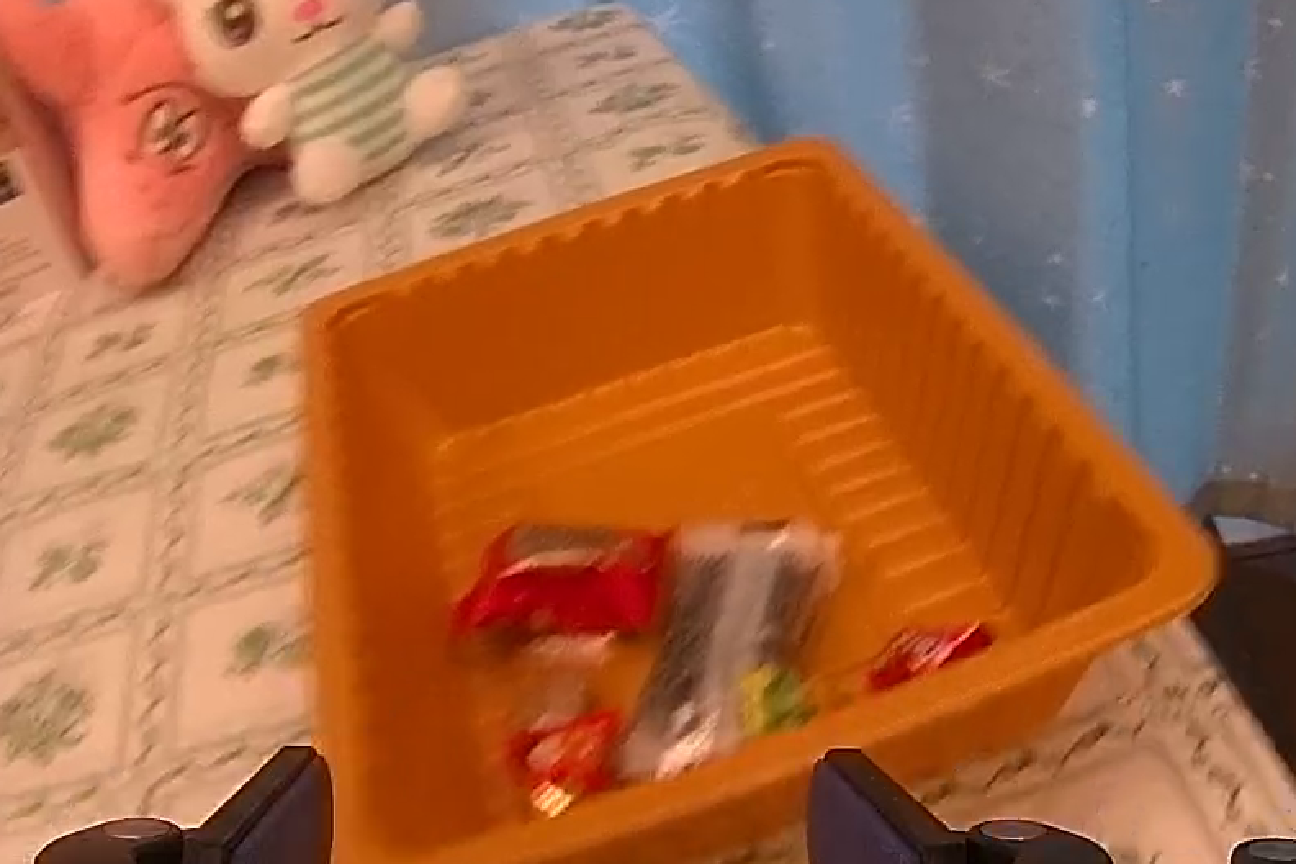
The red candy at [550, 578] less wide than 1.4 centimeters?
Answer: no
Between the red candy at [550, 578] and the orange tray at [750, 334], which is at greater depth?
Answer: the orange tray
What would the red candy at [550, 578] measure tip to tip?
Answer: about 5.5 centimeters
